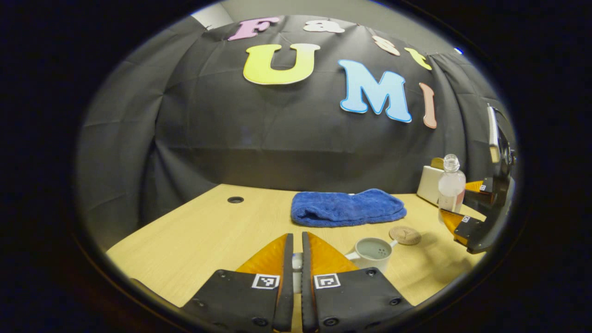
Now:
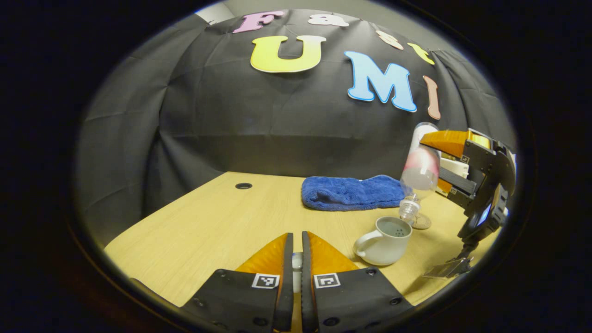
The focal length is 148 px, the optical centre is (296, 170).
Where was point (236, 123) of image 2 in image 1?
[228, 136]
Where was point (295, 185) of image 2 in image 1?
[286, 200]
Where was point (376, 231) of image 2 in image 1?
[355, 253]
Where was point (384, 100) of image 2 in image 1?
[377, 111]
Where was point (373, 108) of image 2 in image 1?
[366, 120]
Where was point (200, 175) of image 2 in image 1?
[195, 187]
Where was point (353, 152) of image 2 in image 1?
[345, 166]
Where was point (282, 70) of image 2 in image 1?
[274, 81]
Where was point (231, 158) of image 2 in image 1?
[224, 171]
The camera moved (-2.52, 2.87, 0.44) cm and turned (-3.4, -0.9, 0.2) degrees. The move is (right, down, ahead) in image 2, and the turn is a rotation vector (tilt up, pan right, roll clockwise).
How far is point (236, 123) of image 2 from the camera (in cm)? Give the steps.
Same point in image 1: (228, 136)
Lens distortion: too large to triangulate
Estimated depth ≈ 54.6 cm
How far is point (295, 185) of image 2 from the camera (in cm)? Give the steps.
Same point in image 1: (286, 200)
Lens distortion: small
Corrected for the turn = (286, 200) rotated by (3.4, 0.9, -0.2) degrees = (289, 191)
Shift in x = 289 - 295 = -6 px, too small to triangulate
Estimated depth ≈ 54.4 cm
